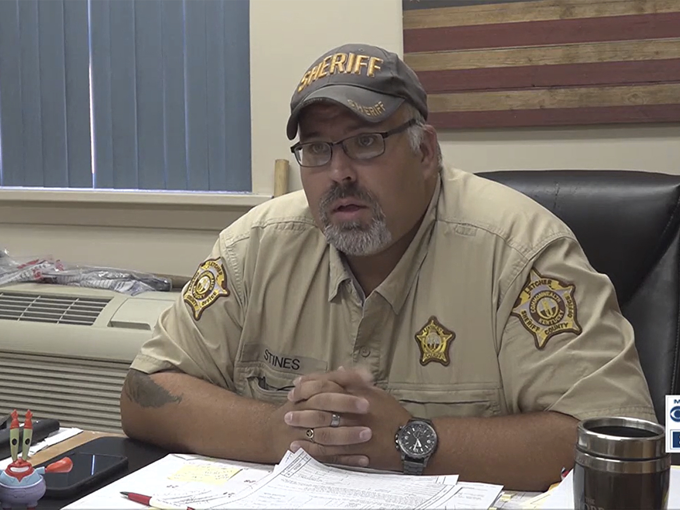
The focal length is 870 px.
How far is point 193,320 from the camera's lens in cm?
159

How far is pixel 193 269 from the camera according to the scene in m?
2.75

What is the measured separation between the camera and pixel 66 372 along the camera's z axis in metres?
2.50

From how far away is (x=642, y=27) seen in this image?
88.4 inches

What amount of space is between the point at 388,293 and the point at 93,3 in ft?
5.99

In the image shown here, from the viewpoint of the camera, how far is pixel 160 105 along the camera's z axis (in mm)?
2798

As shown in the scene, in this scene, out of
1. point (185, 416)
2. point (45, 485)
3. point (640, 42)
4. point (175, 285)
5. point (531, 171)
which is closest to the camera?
point (45, 485)

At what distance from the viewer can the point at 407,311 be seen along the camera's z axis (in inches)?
59.6

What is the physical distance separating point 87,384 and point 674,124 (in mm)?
1758

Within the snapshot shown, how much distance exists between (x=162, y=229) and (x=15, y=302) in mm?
496

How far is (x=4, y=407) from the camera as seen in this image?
2.57 metres

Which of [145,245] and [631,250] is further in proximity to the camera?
[145,245]

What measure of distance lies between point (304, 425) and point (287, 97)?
1510 millimetres

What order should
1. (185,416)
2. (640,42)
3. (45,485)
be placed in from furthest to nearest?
(640,42) → (185,416) → (45,485)

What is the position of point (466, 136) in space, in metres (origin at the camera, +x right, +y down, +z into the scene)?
(0.36, -0.34, 2.46)

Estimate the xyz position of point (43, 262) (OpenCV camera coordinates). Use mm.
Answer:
(-972, 24, 2828)

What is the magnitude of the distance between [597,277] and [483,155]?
1.07 m

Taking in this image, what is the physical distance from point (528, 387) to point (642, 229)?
1.29 feet

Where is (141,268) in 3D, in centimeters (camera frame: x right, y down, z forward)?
(-65, 4, 281)

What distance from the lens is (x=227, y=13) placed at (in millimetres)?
2688

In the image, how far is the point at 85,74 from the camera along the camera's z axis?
2.86 m

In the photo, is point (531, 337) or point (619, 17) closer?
point (531, 337)

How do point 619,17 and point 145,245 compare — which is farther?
point 145,245
